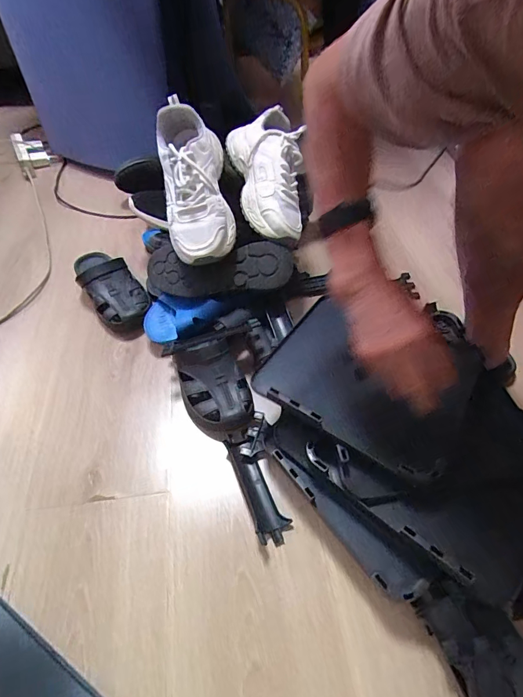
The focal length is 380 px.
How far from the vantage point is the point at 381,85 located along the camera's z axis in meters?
0.30

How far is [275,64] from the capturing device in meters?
1.05

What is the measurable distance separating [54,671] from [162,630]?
115mm

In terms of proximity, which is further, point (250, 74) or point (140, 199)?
point (250, 74)

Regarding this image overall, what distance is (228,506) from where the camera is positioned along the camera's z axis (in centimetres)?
52.3

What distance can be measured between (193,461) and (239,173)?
0.52 m

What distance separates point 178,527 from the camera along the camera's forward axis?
0.51 m

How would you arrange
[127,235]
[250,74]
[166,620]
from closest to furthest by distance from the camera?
1. [166,620]
2. [127,235]
3. [250,74]

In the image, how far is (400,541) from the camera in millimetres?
458

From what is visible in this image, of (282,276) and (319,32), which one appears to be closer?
(282,276)

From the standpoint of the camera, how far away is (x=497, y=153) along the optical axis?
340mm

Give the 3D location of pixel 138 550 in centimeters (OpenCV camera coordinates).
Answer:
(-15.7, 25.9, 49.1)

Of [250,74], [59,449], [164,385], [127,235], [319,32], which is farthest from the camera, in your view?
[250,74]

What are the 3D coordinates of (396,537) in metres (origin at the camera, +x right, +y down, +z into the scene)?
(0.163, 0.228, 0.461)

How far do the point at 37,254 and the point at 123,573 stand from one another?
2.174ft

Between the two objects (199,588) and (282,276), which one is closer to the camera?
(199,588)

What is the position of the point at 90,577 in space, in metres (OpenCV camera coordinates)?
(-0.210, 0.281, 0.470)

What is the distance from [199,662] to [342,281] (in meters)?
0.44

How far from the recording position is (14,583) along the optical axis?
1.508 ft

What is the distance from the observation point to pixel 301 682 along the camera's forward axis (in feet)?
1.35

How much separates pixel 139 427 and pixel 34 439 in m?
0.15

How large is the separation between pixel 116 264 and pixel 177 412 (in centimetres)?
31.5

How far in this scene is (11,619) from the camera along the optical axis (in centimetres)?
43.8
